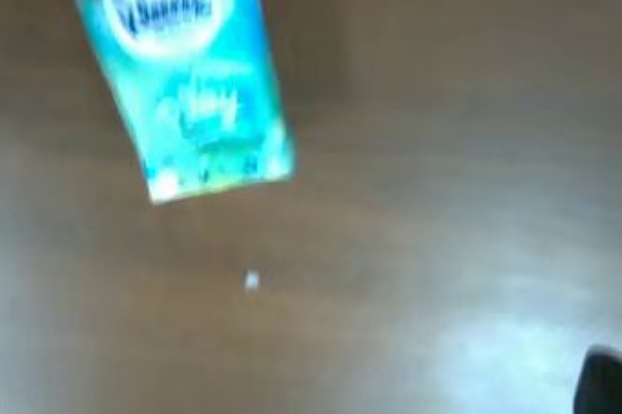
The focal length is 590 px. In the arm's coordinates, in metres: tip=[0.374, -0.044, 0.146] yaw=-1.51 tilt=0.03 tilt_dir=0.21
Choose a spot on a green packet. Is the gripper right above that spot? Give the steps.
Green packet: at (170, 13)
Where the gripper would land: (286, 123)
Error right in the picture: about -0.038 m
Error up in the picture: about 0.039 m
Picture right, in the arm's axes = (cos(yaw), sin(yaw)) = (cos(-1.51), sin(-1.51)) = (0.061, -0.998)
Picture up, in the arm's axes = (-sin(yaw), cos(yaw)) = (0.998, 0.061)
Move = error right * picture right + error up * picture up = -0.038 * (0.061, -0.998) + 0.039 * (0.998, 0.061) = (0.037, 0.040) m
Goal = tip + move = (0.374, -0.044) + (0.037, 0.040) = (0.411, -0.004) m
Length of the move = sqrt(0.037^2 + 0.040^2) = 0.054 m
Lined up (within 0.02 m)? 0.054 >= 0.02, so no
